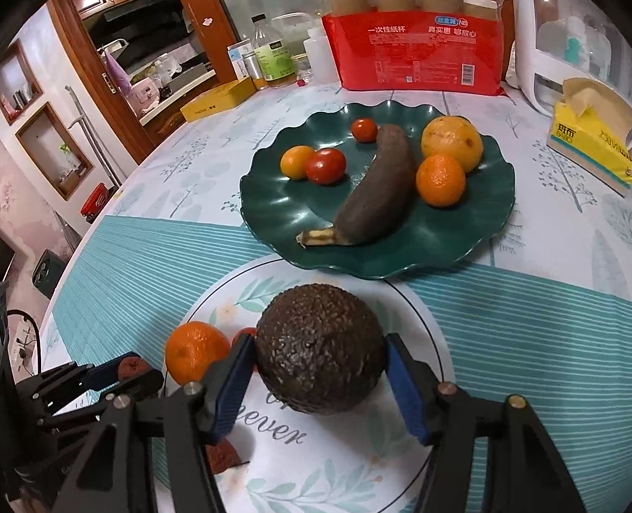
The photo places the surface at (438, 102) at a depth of 29.5 cm.
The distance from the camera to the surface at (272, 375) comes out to 9.5 cm.
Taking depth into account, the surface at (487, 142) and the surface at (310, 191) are 17.5 cm apart.
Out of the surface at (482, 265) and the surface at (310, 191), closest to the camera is the surface at (482, 265).
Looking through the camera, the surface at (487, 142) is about 18.1 cm away.
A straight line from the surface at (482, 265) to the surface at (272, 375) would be 14.6 cm long.
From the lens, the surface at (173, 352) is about 12.7 cm away.
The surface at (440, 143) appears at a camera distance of 16.6 cm.
